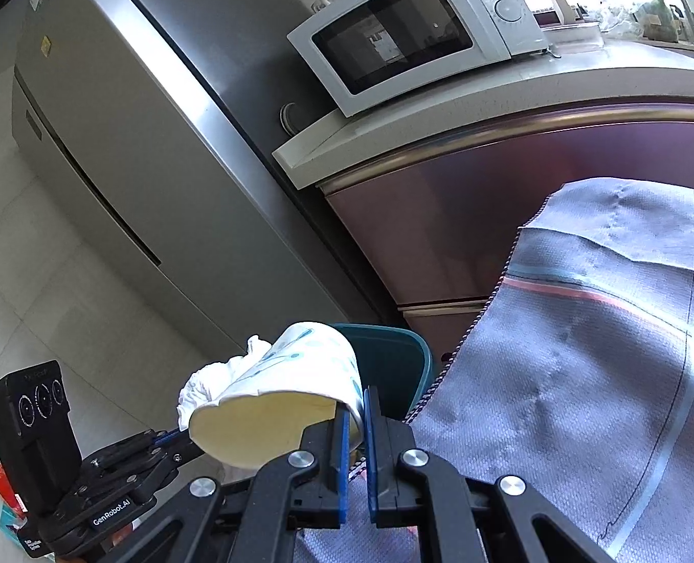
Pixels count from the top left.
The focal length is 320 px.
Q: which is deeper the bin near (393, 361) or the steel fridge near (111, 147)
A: The steel fridge is farther.
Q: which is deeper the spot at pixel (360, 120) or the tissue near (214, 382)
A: The spot at pixel (360, 120) is farther.
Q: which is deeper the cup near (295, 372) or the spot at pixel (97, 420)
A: The spot at pixel (97, 420) is farther.
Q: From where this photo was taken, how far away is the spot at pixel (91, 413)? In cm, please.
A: About 84.8 cm.
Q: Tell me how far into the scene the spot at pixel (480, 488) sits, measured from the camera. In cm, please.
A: About 6.1 cm.
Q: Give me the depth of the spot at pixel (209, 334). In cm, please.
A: Maybe 104.5 cm.
